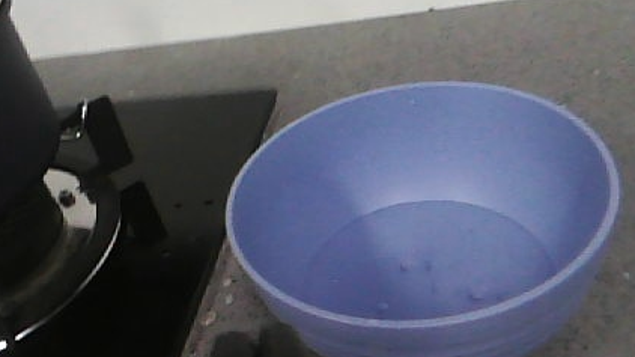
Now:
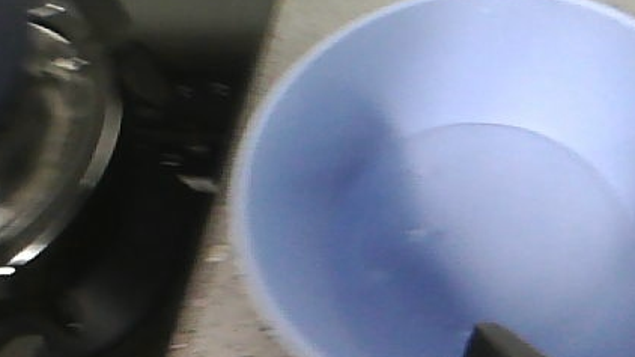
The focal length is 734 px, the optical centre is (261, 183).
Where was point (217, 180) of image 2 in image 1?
[202, 266]
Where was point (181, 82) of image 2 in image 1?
[173, 202]
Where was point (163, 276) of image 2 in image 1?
[151, 339]
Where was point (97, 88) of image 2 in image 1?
[100, 207]
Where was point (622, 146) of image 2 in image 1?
[525, 185]
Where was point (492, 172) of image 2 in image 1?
[432, 233]
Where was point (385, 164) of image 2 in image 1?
[345, 234]
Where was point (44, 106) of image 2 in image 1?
[54, 219]
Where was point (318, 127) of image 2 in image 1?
[288, 192]
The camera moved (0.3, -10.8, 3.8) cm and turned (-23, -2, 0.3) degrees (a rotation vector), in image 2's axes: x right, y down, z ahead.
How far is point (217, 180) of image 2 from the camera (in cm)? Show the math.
In image 1: (202, 266)
Lens distortion: small
Without the rotation = (202, 266) rotated by (23, 2, -0.3) degrees = (226, -35)
Parallax in y = -35 - 180 = -215 px
Pixels from centre = -35 - 183 = -218 px
Depth = (focal length * move down - pixels from centre * move ahead) / parallax = (734 * (-10.8) - (-218) * 3.8) / (-215) = (-7927.2 - (-828.4)) / (-215) = -7098.8 / (-215) = 33.0 cm
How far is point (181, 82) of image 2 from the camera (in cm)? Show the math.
In image 1: (173, 202)
Lens distortion: small
Without the rotation = (173, 202) rotated by (23, 2, -0.3) degrees = (193, -105)
Parallax in y = -105 - 82 = -187 px
Pixels from centre = -105 - 183 = -288 px
Depth = (focal length * move down - pixels from centre * move ahead) / parallax = (734 * (-10.8) - (-288) * 3.8) / (-187) = (-7927.2 - (-1094.4)) / (-187) = -6832.8 / (-187) = 36.5 cm
